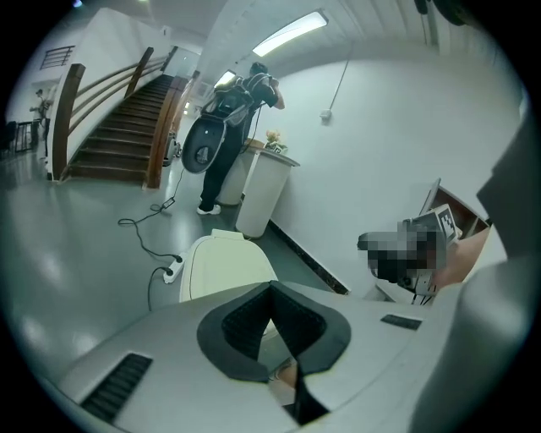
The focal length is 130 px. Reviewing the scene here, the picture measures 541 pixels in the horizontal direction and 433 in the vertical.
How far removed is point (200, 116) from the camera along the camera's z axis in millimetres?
764

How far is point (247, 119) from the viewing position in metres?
0.92

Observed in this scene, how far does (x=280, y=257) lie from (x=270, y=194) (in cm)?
56.1

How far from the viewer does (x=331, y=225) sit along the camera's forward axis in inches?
40.41

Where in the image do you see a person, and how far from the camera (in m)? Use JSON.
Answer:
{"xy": [231, 130], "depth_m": 0.905}

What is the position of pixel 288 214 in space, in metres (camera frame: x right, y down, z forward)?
(0.191, -0.022, 1.376)

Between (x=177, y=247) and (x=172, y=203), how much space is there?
67.0cm

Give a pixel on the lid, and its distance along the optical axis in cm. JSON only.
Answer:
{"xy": [222, 263], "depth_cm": 29.1}

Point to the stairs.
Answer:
(111, 135)

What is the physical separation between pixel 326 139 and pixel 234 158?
886mm

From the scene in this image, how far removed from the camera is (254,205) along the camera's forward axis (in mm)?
1085

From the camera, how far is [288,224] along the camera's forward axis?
1371mm

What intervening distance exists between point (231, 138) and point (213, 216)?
0.77 metres

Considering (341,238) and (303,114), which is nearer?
(341,238)

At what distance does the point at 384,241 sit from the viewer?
15.4 cm

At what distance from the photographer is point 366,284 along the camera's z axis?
30.44 inches

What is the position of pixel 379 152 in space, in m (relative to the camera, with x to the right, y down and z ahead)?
(0.813, -0.481, 0.735)

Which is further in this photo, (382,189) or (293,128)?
(293,128)

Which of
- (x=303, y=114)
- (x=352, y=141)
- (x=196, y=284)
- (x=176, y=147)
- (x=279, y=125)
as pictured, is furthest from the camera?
(x=176, y=147)

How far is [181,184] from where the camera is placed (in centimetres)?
163.7
